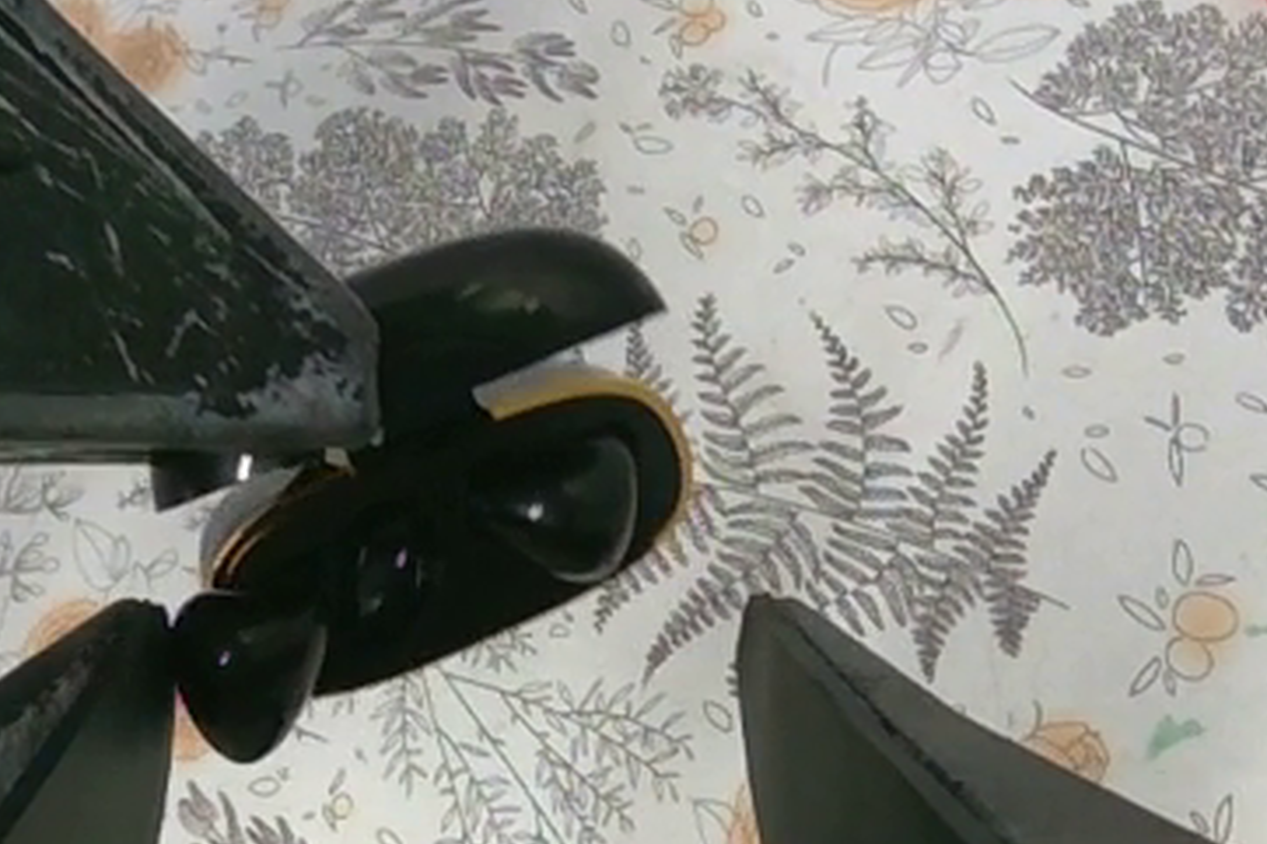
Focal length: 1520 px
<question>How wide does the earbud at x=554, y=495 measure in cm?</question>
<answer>Just about 1.4 cm.</answer>
